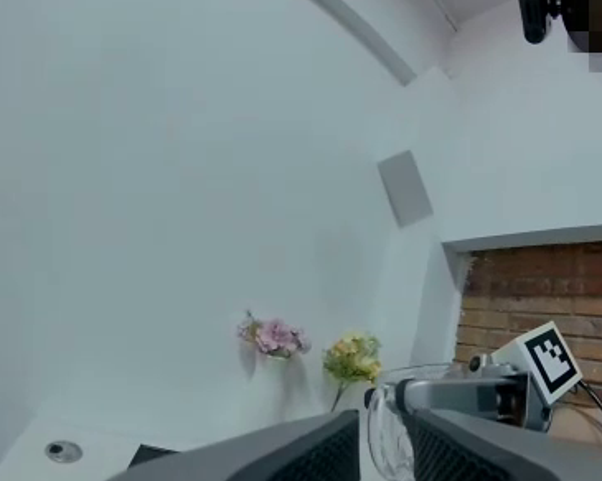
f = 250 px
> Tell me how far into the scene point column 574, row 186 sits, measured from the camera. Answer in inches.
About 14.9 inches.
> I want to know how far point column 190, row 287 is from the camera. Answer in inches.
About 20.5 inches.
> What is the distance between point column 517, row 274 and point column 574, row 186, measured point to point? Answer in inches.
About 12.1 inches.
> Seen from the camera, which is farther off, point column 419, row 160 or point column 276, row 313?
Point column 419, row 160.
